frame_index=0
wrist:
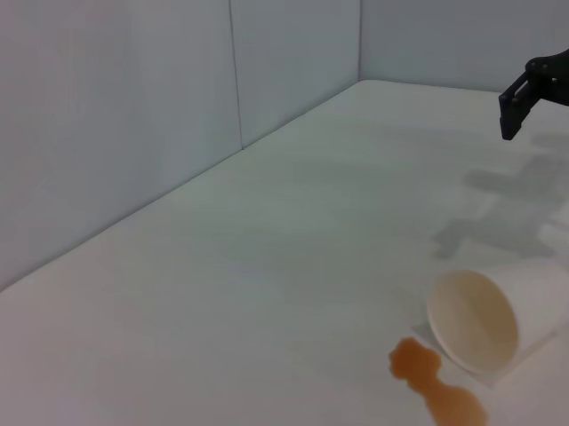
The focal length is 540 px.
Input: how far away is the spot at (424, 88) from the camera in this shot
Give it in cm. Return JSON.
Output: {"value_cm": 96.5}
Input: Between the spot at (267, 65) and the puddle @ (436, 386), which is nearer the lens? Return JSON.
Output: {"value": "puddle @ (436, 386)"}
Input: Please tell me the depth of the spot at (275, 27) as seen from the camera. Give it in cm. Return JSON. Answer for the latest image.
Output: {"value_cm": 74.8}
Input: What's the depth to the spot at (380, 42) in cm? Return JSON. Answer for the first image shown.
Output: {"value_cm": 100.0}
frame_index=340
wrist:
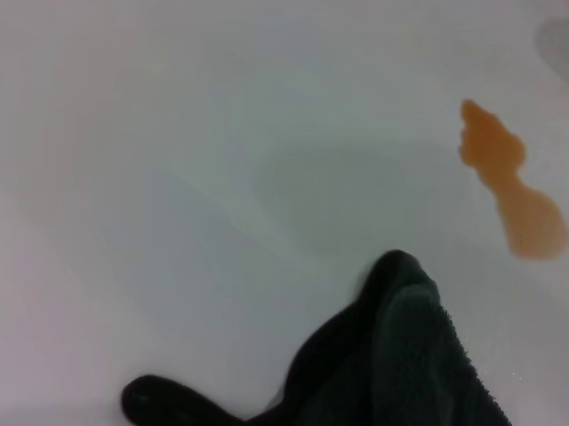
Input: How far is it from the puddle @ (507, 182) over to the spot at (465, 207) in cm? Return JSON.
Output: {"value_cm": 3.1}
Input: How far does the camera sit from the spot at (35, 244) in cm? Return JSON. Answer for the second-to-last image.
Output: {"value_cm": 49.1}
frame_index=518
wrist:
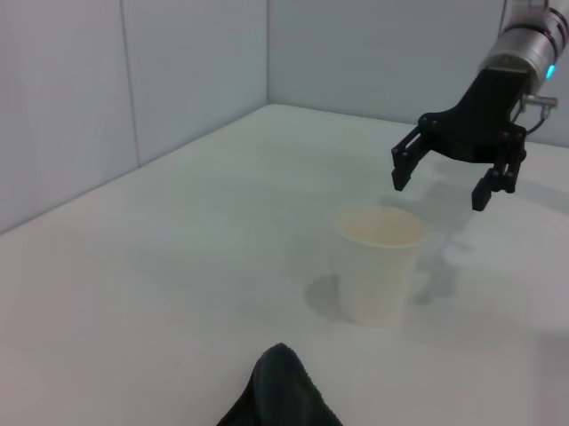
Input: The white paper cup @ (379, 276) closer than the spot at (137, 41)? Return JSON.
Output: {"value": true}
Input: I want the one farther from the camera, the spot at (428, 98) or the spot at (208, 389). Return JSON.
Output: {"value": "spot at (428, 98)"}
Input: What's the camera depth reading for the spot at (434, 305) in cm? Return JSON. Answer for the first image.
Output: {"value_cm": 40.9}
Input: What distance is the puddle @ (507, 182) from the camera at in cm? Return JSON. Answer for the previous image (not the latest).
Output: {"value_cm": 27.3}
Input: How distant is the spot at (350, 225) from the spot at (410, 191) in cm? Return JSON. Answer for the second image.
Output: {"value_cm": 3.8}
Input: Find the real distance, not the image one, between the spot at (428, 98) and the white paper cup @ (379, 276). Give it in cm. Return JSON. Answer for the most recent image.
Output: {"value_cm": 60.9}
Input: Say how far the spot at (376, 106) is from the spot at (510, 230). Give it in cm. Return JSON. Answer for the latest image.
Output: {"value_cm": 44.2}
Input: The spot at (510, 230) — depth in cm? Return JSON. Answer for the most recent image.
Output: {"value_cm": 60.9}
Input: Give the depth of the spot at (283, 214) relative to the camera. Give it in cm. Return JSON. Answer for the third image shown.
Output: {"value_cm": 62.6}
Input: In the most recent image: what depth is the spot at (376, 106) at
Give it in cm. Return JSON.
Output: {"value_cm": 98.6}
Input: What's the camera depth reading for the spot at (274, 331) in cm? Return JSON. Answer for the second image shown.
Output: {"value_cm": 21.0}
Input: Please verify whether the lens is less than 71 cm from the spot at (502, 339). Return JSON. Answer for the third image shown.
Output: {"value": true}
